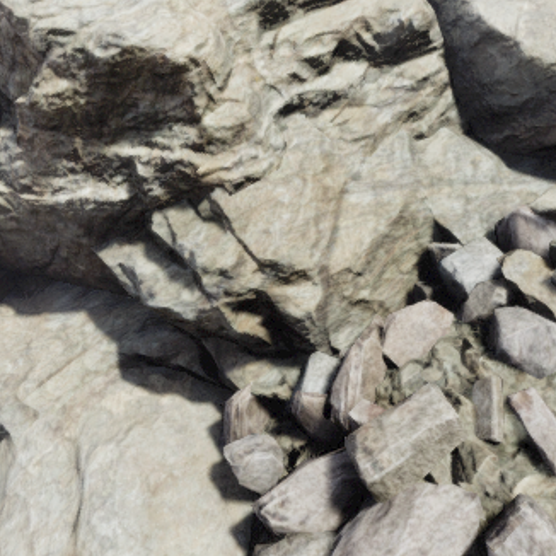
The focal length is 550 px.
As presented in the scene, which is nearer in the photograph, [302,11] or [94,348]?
[302,11]

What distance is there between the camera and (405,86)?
6.74 metres

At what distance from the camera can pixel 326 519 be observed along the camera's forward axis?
558cm

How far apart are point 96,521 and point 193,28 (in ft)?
18.3

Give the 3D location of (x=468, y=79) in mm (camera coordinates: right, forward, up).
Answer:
(2503, 6852, 2624)

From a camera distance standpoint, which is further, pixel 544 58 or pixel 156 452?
pixel 156 452

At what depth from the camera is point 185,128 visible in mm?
6013

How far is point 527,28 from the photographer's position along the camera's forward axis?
617 cm

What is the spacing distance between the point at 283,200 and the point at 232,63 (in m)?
1.80

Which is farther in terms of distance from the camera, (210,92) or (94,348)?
(94,348)

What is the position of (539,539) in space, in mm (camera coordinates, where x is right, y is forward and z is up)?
(1871, 4317, -1816)

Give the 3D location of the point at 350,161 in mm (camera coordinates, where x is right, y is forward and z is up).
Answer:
(896, 6591, 1466)

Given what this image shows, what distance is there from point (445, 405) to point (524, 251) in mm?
1981

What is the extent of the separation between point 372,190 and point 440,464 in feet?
9.88

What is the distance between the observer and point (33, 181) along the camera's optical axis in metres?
6.84

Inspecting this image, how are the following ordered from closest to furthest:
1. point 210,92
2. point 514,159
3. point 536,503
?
point 536,503 → point 210,92 → point 514,159

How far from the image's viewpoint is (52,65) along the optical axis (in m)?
5.79

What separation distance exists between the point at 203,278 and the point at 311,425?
196cm

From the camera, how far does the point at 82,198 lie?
6808mm

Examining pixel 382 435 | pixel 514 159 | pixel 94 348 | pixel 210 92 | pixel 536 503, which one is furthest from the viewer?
pixel 94 348

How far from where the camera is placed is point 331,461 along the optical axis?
18.7 feet

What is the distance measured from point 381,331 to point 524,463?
6.27ft

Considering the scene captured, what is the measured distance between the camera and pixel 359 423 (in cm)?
566
